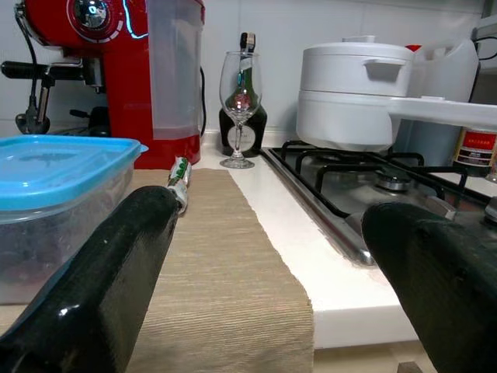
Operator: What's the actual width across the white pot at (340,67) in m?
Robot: approximately 0.074m
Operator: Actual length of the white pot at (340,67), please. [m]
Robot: approximately 0.173m
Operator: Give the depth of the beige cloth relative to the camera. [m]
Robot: approximately 0.199m
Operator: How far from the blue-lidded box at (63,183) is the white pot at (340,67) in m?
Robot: approximately 0.439m
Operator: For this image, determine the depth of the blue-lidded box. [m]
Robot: approximately 0.177m
